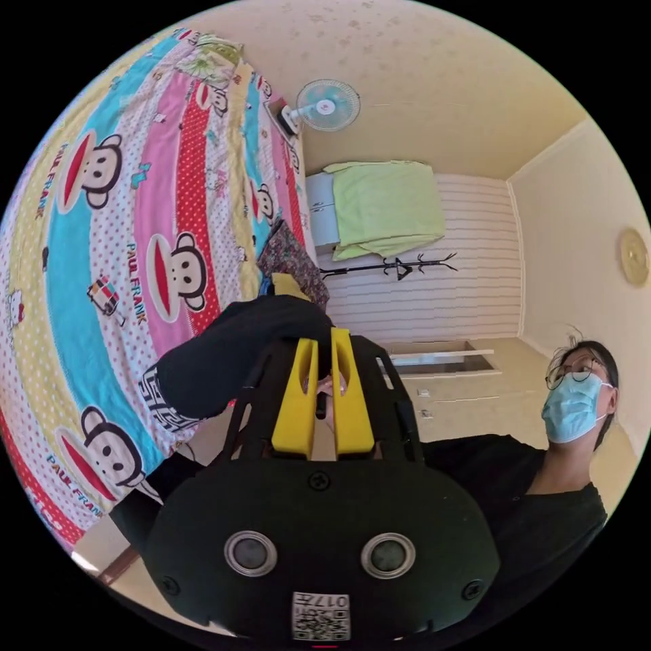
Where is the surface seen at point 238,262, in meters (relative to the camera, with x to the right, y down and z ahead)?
(-0.278, -0.216, 0.537)

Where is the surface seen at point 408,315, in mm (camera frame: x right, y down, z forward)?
(961, -198, 2158)

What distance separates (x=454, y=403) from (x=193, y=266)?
1625 millimetres

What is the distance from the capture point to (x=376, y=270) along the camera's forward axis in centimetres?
206.7

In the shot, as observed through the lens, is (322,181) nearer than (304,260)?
No

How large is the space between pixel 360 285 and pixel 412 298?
626mm

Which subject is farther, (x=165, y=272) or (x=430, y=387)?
(x=430, y=387)

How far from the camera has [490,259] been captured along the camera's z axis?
5.400ft

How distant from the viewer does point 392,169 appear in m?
1.437

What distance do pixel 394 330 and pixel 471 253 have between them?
4.341ft

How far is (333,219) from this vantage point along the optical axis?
1.689 m

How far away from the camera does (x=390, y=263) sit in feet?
6.351

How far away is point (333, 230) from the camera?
1721 mm

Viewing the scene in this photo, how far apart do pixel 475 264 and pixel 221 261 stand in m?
2.418

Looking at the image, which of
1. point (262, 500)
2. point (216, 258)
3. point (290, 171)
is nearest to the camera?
point (262, 500)

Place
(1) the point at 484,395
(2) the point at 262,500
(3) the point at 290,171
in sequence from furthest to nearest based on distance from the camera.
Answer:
(1) the point at 484,395
(3) the point at 290,171
(2) the point at 262,500

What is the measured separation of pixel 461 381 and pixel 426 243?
1.403 meters

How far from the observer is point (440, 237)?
1.621 meters

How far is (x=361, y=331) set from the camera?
236.5 centimetres

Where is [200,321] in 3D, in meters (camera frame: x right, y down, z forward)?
(-0.315, -0.028, 0.414)

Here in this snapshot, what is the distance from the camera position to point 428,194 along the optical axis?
146.7cm

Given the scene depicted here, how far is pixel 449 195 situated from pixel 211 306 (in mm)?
2521
